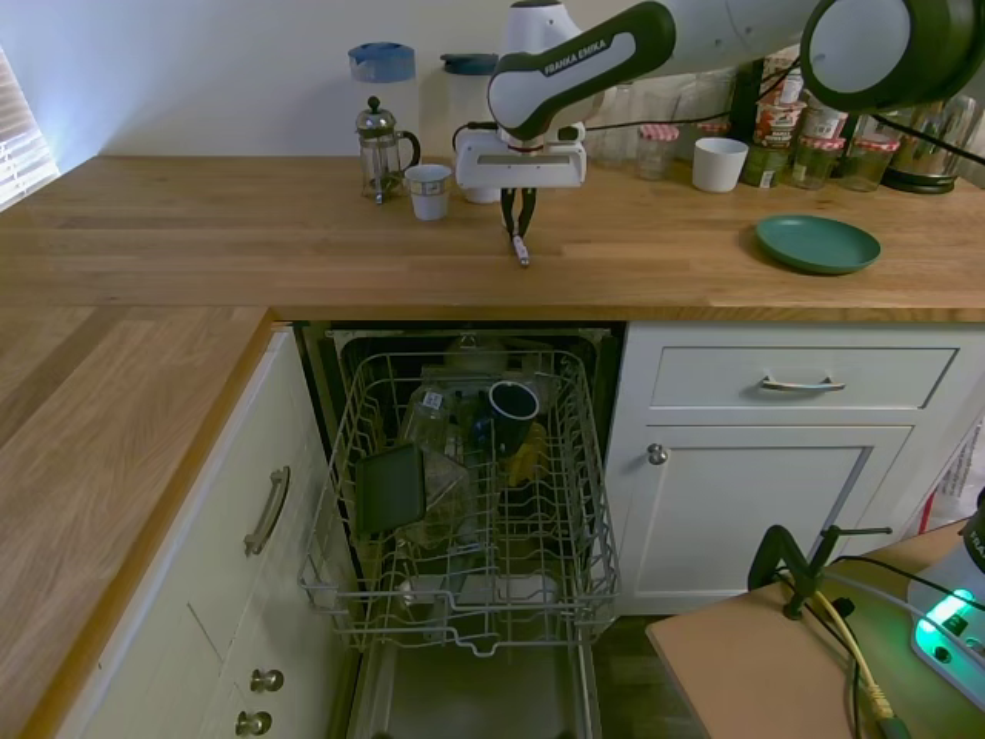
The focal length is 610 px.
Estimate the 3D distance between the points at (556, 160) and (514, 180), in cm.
6.9
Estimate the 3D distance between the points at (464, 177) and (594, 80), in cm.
31.9
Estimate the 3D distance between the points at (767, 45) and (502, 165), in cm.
42.3
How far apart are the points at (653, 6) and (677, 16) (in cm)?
2.5
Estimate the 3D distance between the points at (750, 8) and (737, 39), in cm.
3.0
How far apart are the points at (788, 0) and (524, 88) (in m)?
0.283
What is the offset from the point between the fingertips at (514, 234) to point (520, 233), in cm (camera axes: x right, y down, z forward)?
1.0, 0.0, -1.3
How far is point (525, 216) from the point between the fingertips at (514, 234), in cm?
4.4
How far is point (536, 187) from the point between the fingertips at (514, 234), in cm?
9.6
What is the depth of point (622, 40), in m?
0.614
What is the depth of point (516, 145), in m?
0.894
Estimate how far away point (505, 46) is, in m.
0.808
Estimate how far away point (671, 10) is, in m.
0.585
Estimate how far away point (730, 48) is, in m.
0.587
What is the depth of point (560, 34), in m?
0.768
